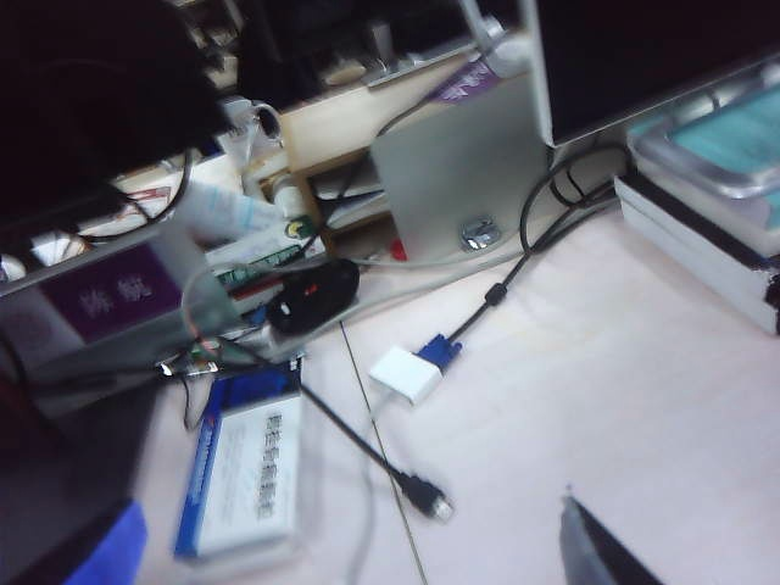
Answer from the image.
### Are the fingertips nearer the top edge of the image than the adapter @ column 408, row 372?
no

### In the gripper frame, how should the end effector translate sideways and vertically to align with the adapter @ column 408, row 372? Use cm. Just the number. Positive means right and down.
1.4, 23.0

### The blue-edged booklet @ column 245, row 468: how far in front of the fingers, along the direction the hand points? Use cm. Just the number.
26.7

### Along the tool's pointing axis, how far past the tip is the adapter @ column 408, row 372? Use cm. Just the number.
34.6

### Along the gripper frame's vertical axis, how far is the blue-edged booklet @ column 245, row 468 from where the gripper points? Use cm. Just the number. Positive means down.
27.1

